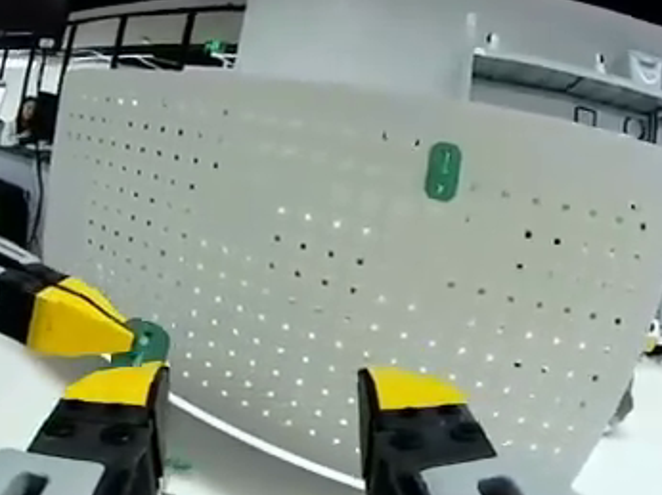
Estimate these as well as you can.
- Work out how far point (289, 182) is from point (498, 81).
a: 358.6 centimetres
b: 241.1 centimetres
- b: 241.1 centimetres
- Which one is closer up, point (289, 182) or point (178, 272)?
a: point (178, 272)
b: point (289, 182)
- b: point (289, 182)
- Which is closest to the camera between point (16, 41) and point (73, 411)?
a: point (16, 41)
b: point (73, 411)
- b: point (73, 411)
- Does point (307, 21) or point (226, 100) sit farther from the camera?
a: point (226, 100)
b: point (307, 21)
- b: point (307, 21)
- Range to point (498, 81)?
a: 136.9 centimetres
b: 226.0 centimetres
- b: 226.0 centimetres
